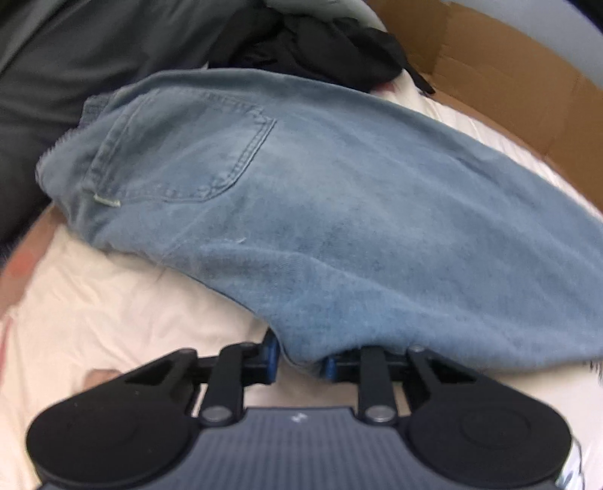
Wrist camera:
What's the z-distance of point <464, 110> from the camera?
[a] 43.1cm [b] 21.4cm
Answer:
[a]
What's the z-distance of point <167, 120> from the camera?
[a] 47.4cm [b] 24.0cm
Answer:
[b]
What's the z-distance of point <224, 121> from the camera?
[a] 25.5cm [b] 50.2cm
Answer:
[a]
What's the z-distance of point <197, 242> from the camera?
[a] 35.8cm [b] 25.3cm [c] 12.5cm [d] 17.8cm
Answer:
[d]
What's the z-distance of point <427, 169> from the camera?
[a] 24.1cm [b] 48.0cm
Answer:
[a]
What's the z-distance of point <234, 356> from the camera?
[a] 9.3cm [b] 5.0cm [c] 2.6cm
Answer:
[a]
